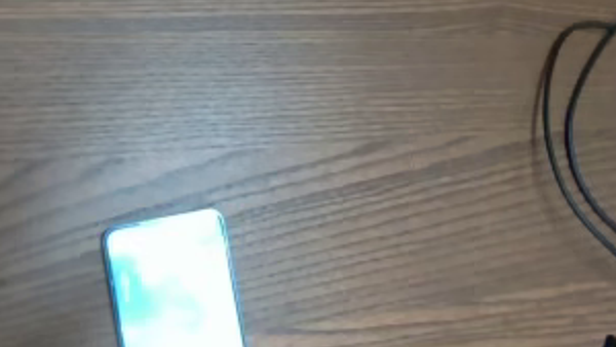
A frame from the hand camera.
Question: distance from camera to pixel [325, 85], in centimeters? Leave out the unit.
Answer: 47.3

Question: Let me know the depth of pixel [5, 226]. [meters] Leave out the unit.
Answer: 0.392

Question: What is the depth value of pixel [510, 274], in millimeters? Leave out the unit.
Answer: 508

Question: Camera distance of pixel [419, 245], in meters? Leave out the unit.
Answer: 0.484

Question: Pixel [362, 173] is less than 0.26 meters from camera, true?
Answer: No

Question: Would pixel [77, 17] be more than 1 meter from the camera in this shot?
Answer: No

